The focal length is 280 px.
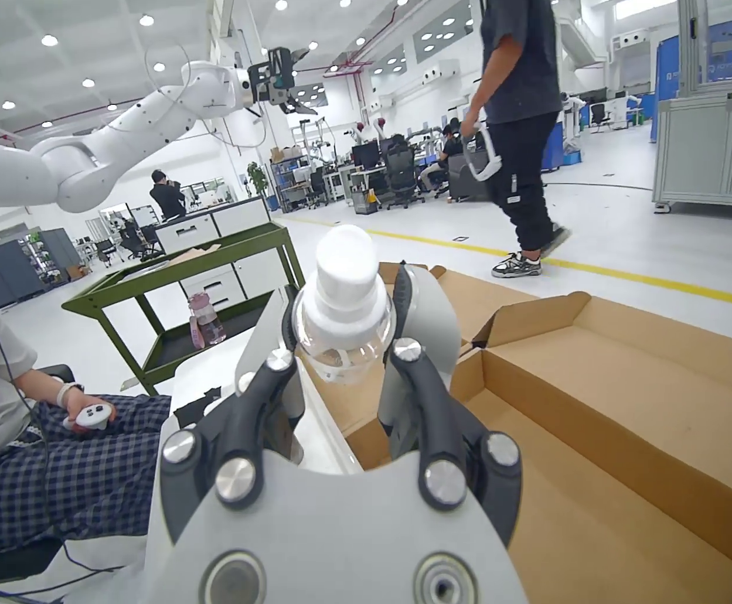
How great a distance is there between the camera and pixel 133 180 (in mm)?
5422

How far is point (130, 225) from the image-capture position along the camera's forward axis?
525.9 centimetres

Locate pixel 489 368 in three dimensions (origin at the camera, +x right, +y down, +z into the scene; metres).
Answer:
(0.160, 0.088, 0.378)

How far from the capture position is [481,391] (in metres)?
0.398

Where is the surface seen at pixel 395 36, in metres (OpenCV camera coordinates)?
(0.651, -5.881, 5.703)

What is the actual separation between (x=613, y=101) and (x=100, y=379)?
31.378ft

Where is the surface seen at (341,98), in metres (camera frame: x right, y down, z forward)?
(-0.596, -4.788, 6.251)

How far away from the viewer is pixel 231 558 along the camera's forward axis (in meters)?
0.047

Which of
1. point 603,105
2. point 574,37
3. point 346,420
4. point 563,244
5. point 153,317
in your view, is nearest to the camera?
point 346,420

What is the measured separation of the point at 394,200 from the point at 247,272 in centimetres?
335.0

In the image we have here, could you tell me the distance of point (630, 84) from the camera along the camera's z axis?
539.1 cm

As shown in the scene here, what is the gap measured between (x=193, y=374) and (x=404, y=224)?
3284mm

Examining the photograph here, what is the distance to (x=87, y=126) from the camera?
5.126 m

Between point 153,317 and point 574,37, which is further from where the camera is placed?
point 574,37

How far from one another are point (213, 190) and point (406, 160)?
14.346 ft

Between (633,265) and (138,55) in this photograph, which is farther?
(138,55)

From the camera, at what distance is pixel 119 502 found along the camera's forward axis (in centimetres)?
53.2

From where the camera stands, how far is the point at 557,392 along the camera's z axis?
30.0cm

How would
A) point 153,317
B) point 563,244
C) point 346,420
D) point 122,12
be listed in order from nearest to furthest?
point 346,420 < point 153,317 < point 563,244 < point 122,12

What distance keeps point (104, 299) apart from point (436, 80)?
733.4 centimetres

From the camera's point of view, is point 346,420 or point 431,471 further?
point 346,420

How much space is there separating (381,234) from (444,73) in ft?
15.964

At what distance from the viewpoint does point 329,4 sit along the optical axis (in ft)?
13.632
